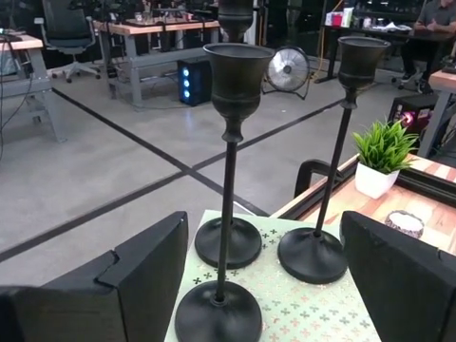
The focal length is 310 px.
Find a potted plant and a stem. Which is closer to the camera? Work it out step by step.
Potted plant: pixel (385, 143), depth ≈ 61.0 cm
Stem: pixel (347, 112), depth ≈ 23.2 cm
Comparison: 23.2 < 61.0
Closer to the camera: stem
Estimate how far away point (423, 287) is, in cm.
6.6
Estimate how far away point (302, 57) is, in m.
3.527
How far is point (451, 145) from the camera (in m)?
2.326
